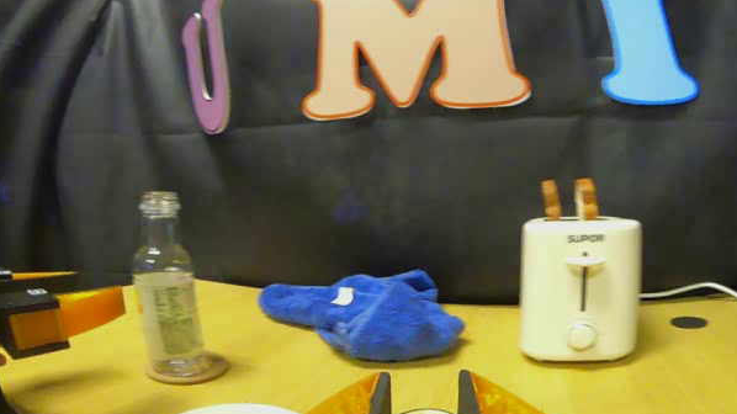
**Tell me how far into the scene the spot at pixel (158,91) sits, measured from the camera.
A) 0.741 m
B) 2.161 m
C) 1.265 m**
A) 0.741 m

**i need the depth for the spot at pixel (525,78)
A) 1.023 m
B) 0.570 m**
B) 0.570 m

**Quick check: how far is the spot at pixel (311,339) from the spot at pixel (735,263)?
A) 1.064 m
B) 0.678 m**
B) 0.678 m

